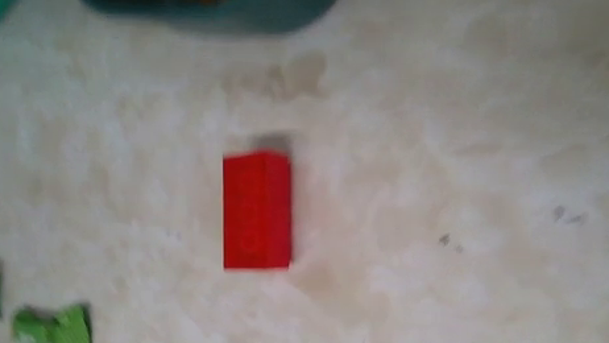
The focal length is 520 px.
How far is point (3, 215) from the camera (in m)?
0.435
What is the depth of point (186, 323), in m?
0.331
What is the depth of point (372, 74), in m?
0.272
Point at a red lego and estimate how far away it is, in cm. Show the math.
Pixel: (256, 177)
Edge pixels: (257, 152), (257, 268)
Size in the image = 268 - 152 = 116 px
Actual size ≈ 6.2 cm
Depth = focal length · actual size / size in the image = 520 · 6.2 / 116 = 27.8 cm
